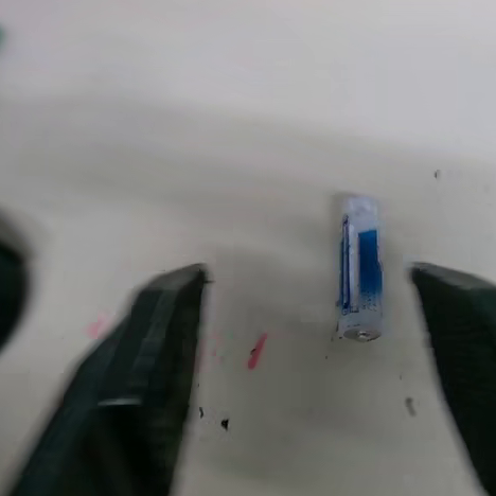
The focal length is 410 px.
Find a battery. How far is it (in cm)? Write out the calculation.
Pixel: (359, 297)
Edges: (339, 268), (382, 269)
Apparent size = √((382 − 339)² + (269 − 268)²) = 43 px
Real size ≈ 1.3 cm
Distance from the camera = focal length × real size ÷ apparent size = 410 × 1.3 ÷ 43 = 12.4 cm
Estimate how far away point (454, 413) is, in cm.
7.9
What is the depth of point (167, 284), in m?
0.080
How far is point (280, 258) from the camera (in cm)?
14.5
